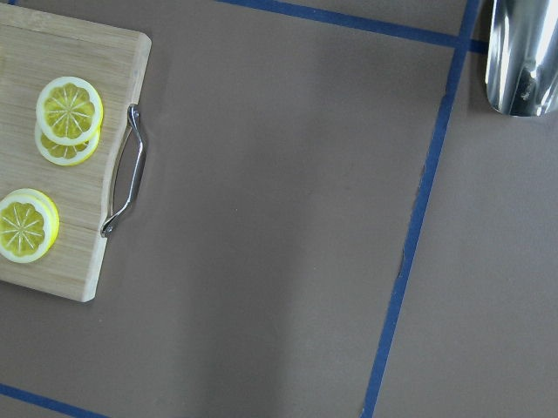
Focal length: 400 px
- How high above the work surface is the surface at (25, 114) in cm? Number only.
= 1.6
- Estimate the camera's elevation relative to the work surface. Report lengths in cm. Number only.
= 35.0
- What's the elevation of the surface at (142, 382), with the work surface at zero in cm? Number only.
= 0.0
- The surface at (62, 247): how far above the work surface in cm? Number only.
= 1.6
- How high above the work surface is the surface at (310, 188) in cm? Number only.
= 0.0
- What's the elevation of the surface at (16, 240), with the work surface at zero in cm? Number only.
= 2.4
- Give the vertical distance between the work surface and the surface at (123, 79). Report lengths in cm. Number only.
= 1.5
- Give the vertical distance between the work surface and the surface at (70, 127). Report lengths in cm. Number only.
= 2.3
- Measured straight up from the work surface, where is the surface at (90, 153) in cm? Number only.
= 1.9
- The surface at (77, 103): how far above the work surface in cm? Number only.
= 2.3
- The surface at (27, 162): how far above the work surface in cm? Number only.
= 1.6
